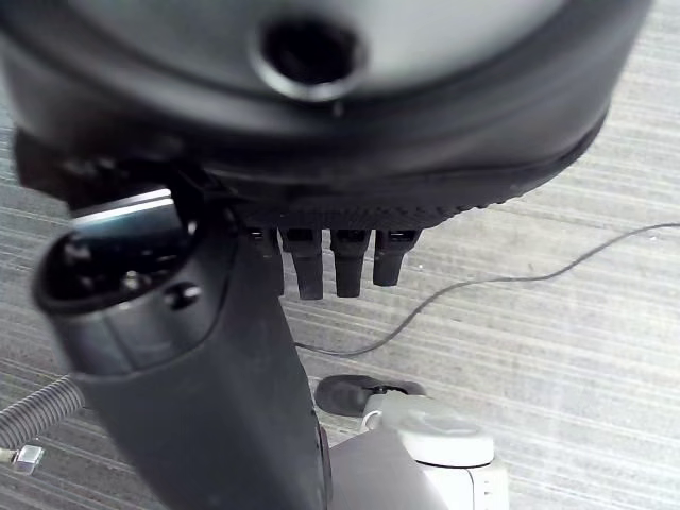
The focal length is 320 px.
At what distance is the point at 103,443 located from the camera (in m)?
0.687

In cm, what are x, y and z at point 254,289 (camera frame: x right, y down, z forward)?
(-1.6, 0.4, 6.0)

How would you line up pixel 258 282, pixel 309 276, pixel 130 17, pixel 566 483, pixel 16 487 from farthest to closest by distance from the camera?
pixel 16 487, pixel 566 483, pixel 309 276, pixel 258 282, pixel 130 17

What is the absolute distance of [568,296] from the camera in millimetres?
564

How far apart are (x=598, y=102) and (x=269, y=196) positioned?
0.232 feet

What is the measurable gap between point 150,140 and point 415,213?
0.060 metres

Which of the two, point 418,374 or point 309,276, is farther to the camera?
point 418,374

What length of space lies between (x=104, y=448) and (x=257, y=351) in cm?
87.4

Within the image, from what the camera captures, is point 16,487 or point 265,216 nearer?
point 265,216

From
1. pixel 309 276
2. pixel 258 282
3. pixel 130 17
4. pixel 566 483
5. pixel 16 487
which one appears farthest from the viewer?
pixel 16 487

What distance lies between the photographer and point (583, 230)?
572 mm

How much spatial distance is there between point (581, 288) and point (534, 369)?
16.3 centimetres

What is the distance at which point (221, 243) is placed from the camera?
5.3 centimetres

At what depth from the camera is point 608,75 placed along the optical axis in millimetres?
63

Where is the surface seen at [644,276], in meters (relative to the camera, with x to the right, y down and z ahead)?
(0.522, 0.018, 0.548)

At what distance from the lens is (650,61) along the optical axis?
58.3cm

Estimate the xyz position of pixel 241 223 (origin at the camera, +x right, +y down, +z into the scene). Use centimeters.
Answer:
(-2.1, -0.9, 6.8)

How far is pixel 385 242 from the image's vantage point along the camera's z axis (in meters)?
0.134

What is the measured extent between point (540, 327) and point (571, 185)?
10.37 inches

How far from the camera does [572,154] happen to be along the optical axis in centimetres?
7.6

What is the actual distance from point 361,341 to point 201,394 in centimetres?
54.2

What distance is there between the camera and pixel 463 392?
0.556m
